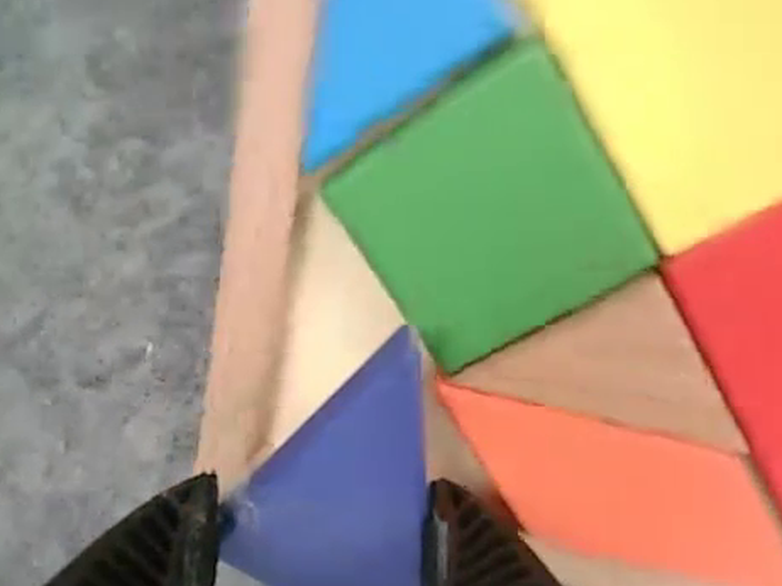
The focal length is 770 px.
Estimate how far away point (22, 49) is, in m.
0.116
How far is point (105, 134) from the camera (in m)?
0.122
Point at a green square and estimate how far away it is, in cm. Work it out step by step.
Position in the image: (486, 210)
Edge pixels: (373, 268), (600, 144)
Size in the image = √((600 - 373)² + (268 - 144)²) = 259 px
Real size ≈ 3.5 cm
Distance from the camera = focal length × real size / size in the image = 770 × 3.5 / 259 = 10.4 cm
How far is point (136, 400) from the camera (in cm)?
14.5
